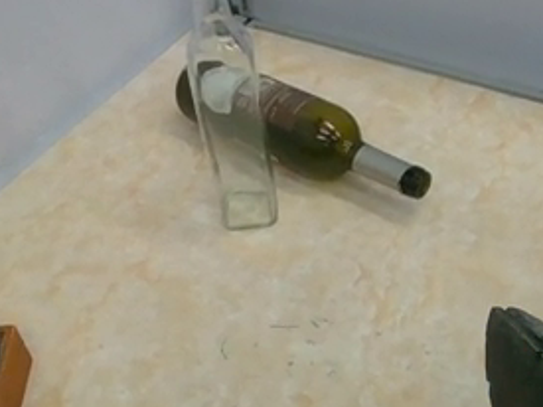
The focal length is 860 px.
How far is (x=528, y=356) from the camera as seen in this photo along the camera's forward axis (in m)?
0.129

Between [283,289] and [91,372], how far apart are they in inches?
7.07

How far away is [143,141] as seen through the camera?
932 mm

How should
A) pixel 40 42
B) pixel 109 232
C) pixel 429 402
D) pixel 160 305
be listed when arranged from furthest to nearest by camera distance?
pixel 40 42 > pixel 109 232 > pixel 160 305 > pixel 429 402

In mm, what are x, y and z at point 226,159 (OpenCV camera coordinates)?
(-43, -41, 793)

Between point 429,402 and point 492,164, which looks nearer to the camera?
point 429,402

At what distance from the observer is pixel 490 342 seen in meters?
0.149

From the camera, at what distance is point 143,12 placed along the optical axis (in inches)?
40.58

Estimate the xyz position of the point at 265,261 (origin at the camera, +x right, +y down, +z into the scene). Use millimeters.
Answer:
(-6, 53, 780)

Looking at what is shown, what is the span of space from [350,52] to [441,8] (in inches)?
4.47

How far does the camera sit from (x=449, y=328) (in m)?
0.701

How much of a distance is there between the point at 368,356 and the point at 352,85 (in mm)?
368

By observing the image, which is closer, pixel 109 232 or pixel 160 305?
pixel 160 305

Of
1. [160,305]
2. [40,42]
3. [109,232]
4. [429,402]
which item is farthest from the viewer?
[40,42]

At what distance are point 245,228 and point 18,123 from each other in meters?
0.291

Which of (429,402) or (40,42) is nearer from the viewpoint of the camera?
(429,402)

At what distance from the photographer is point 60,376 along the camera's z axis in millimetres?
713

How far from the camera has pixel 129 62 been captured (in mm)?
1031

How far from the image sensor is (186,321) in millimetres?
741

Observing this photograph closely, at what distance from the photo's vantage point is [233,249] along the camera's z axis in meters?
0.797

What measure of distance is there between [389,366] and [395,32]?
1.629 ft

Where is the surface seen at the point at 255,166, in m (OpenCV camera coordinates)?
(-0.016, -0.034, 0.801)

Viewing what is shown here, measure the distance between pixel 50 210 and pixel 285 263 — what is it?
0.261 m
